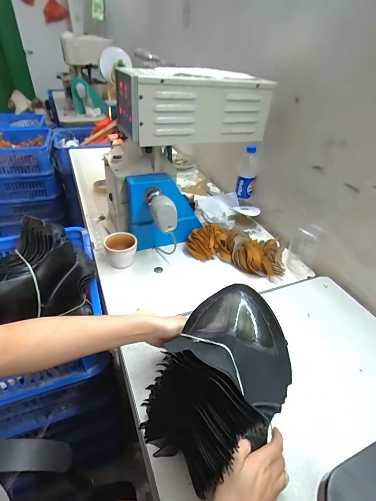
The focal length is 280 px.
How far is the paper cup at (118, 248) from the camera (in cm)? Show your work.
Endpoints: (120, 232), (120, 268)
Actual size ≈ 9.4 cm
Size in pixels = 268 - 232 = 36 px
Distance from the camera = focal length · actual size / size in pixels = 280 · 9.4 / 36 = 73.1 cm
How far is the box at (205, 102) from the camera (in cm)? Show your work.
Endpoints: (117, 106), (270, 106)
Actual size ≈ 36.8 cm
Size in pixels = 270 - 117 = 153 px
Distance from the camera = focal length · actual size / size in pixels = 280 · 36.8 / 153 = 67.3 cm
